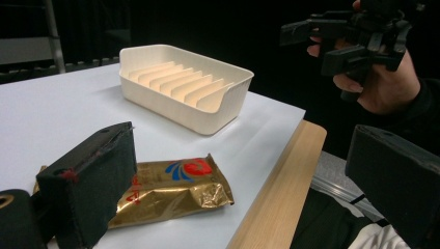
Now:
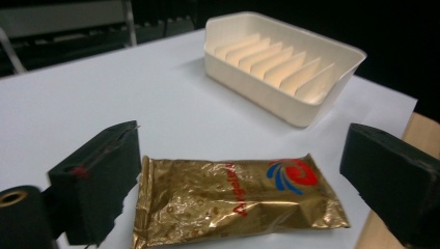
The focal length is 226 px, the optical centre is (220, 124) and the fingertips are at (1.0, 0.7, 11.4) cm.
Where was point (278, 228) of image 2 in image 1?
[174, 214]
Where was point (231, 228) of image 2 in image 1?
[125, 216]
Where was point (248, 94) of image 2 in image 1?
[161, 112]
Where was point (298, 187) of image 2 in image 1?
[192, 177]
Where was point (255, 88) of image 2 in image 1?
[165, 105]
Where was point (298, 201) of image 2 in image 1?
[188, 187]
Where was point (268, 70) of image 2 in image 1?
[174, 88]
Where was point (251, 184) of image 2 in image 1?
[149, 178]
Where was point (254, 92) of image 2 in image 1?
[165, 109]
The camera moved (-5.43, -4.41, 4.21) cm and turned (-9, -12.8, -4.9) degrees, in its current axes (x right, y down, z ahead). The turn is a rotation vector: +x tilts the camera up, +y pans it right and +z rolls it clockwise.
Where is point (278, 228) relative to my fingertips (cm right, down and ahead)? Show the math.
Same point in image 1: (174, 214)
Lens distortion: small
Corrected for the turn = (174, 214) rotated by (9, 12.8, 4.9) degrees = (221, 172)
Parallax in x = 221 - 278 = -57 px
Pixels from centre = 221 - 220 = 1 px
Depth = (focal length · move right - pixels from centre · move ahead) / parallax = (226 · (-5.43) - 1 · 4.21) / (-57) = (-1227.18 - 4.21) / (-57) = -1231.39 / (-57) = 21.6 cm
Right of the camera = (x - centre x) · depth / focal length = (278 - 220) · 21.6 / 226 = 5.5 cm
Down from the camera = (y - centre y) · depth / focal length = (228 - 124) · 21.6 / 226 = 9.9 cm
From the fingertips = (right, down, depth) - fingertips = (5.5, 9.9, 21.6) - (1.0, 0.7, 11.4) = (4.5, 9.2, 10.2) cm
Would closing now pinch that exact spot? no
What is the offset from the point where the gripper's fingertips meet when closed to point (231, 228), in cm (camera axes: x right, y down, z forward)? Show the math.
Same point in image 1: (125, 216)
Lens distortion: small
Corrected for the turn = (125, 216) rotated by (9, 12.8, 4.9) degrees = (178, 167)
Parallax in y = 167 - 228 = -61 px
Pixels from centre = 167 - 124 = 43 px
Depth = (focal length · move down - pixels from centre · move ahead) / parallax = (226 · (-4.41) - 43 · 4.21) / (-61) = (-996.66 - 181.03) / (-61) = -1177.69 / (-61) = 19.3 cm
Right of the camera = (x - centre x) · depth / focal length = (231 - 220) · 19.3 / 226 = 0.9 cm
Down from the camera = (y - centre y) · depth / focal length = (228 - 124) · 19.3 / 226 = 8.9 cm
From the fingertips = (right, down, depth) - fingertips = (0.9, 8.9, 19.3) - (1.0, 0.7, 11.4) = (-0.1, 8.2, 7.9) cm
Would closing now pinch that exact spot? no
